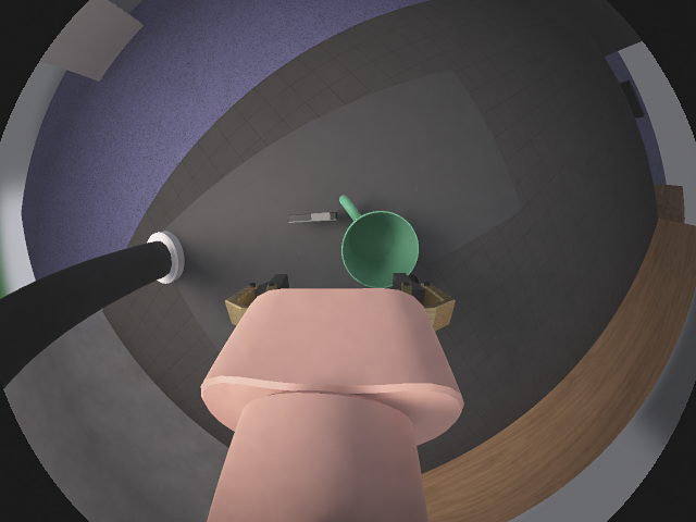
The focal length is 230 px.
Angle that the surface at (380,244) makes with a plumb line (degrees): 90°
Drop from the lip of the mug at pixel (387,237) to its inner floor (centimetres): 8.7 centimeters
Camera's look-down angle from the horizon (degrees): 77°
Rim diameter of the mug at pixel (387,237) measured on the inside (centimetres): 7.4 centimeters
